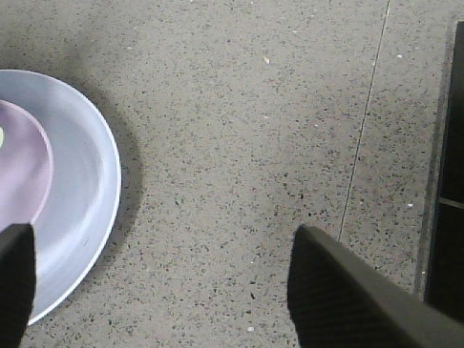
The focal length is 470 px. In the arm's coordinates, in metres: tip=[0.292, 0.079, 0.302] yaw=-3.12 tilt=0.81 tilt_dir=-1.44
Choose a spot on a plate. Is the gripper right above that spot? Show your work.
Plate: at (73, 225)
Spot straight below the gripper: (198, 324)
Offset right in the image ≈ -0.092 m
Offset up in the image ≈ 0.069 m
Image right, in the arm's axes = (cos(yaw), sin(yaw)) = (cos(-3.12), sin(-3.12)) = (-1.000, -0.022)
Image up, in the arm's axes = (-sin(yaw), cos(yaw)) = (0.022, -1.000)
Move = offset right × image right + offset up × image up = -0.092 × (-1.000, -0.022) + 0.069 × (0.022, -1.000) = (0.094, -0.067) m
Goal = tip + move = (0.292, 0.079) + (0.094, -0.067) = (0.386, 0.012) m
Length of the move = √(0.094² + (-0.067)²) = 0.115 m
Lined up (within 0.02 m)? 0.115 ≥ 0.02, so no
